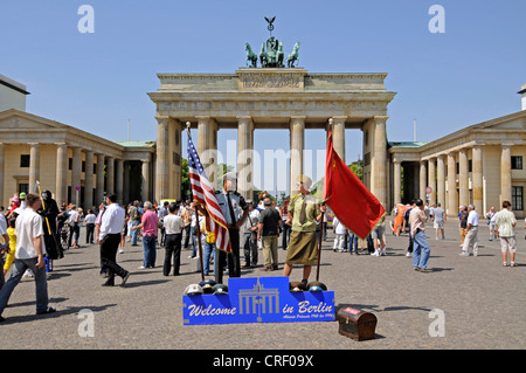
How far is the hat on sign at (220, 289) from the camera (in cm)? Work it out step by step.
Edge pixels: (213, 289), (227, 289)
Physical size ≈ 22.6 cm
Size in the image = 227 - 213 = 14 px
Focal length ≈ 430 px
Depth = focal length · physical size / size in the image = 430 · 22.6 / 14 = 694.1 cm
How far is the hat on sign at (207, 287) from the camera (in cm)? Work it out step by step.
Edge pixels: (198, 283), (216, 283)
Physical size ≈ 27.5 cm
Size in the image = 216 - 198 = 18 px
Depth = focal length · physical size / size in the image = 430 · 27.5 / 18 = 656.9 cm
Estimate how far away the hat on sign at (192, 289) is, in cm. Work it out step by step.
Edge pixels: (184, 290), (202, 290)
Physical size ≈ 27.8 cm
Size in the image = 202 - 184 = 18 px
Depth = focal length · physical size / size in the image = 430 · 27.8 / 18 = 664.1 cm
